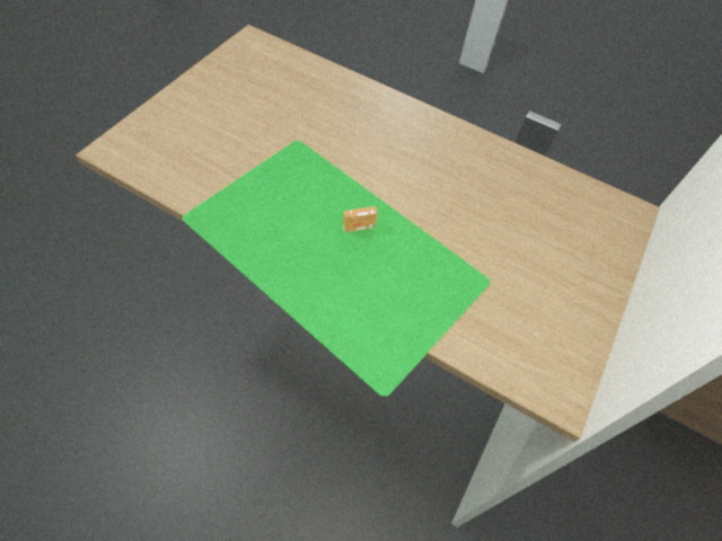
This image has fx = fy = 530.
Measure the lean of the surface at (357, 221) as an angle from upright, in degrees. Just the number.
1
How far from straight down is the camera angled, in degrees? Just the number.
33
